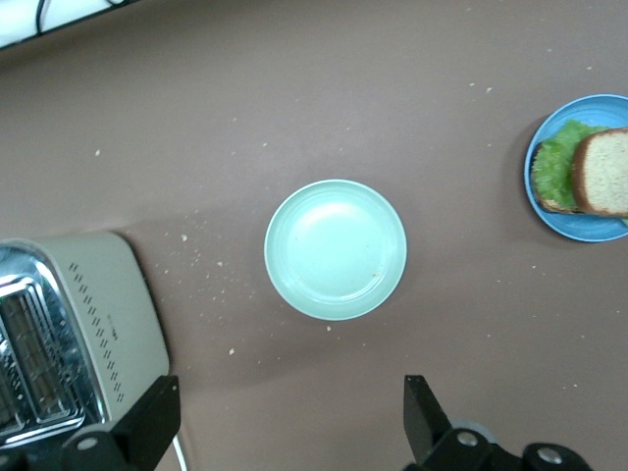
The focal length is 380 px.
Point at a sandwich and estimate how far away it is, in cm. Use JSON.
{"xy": [603, 173], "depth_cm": 47.2}
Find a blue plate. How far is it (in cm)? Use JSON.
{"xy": [574, 229], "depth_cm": 53.0}
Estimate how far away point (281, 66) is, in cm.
53.7
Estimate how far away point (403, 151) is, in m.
0.542
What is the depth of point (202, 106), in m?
0.545
